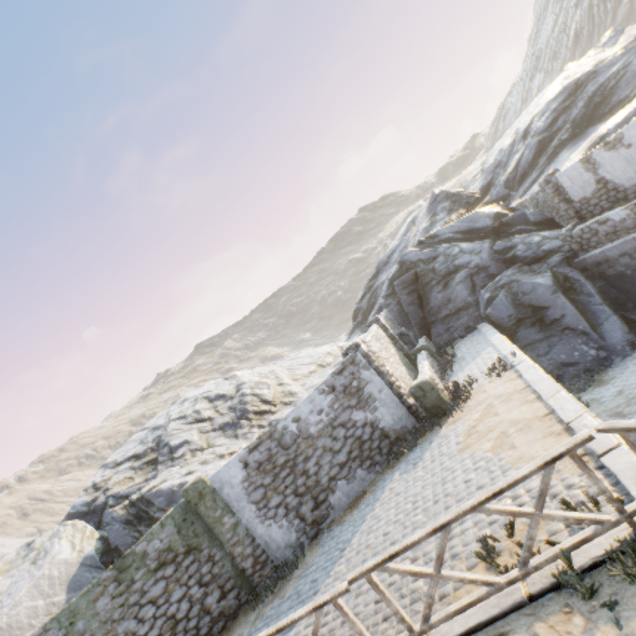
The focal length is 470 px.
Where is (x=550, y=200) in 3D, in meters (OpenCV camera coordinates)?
(9.21, -4.63, 19.47)

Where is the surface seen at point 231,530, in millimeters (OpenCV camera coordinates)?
(-2194, 5352, 11625)

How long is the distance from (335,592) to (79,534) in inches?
500

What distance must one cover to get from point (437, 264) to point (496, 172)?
12.8 metres

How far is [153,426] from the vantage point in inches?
937

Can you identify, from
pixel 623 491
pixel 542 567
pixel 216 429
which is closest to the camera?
pixel 542 567

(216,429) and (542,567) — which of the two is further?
(216,429)

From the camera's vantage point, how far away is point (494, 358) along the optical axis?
15.0m

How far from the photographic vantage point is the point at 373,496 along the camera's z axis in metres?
11.9

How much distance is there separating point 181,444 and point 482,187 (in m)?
24.6

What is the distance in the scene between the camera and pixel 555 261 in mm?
19075

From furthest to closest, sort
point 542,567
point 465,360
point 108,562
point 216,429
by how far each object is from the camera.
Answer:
point 216,429 → point 465,360 → point 108,562 → point 542,567

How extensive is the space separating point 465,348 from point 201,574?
502 inches

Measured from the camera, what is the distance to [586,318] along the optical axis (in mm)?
17965

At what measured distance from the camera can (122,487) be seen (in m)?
18.6

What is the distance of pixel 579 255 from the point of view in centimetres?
1893

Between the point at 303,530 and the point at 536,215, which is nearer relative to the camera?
the point at 303,530

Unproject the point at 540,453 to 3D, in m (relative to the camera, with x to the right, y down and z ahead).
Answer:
(3.76, 2.32, 8.16)

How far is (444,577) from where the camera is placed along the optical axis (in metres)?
5.78

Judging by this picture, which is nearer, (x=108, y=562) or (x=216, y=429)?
(x=108, y=562)

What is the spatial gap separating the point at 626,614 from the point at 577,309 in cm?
1541

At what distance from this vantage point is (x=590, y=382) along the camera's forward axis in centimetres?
1706

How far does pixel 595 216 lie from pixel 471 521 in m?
14.9
